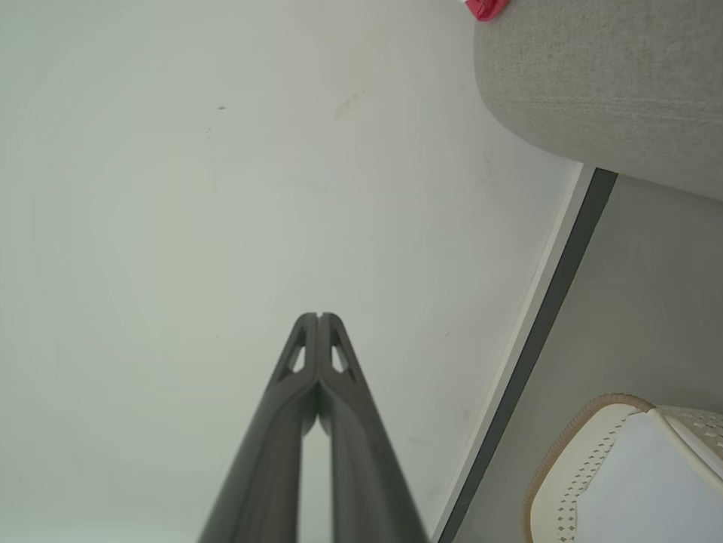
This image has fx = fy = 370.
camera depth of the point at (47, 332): 554 mm
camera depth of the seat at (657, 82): 195 mm
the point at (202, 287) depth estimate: 576 mm
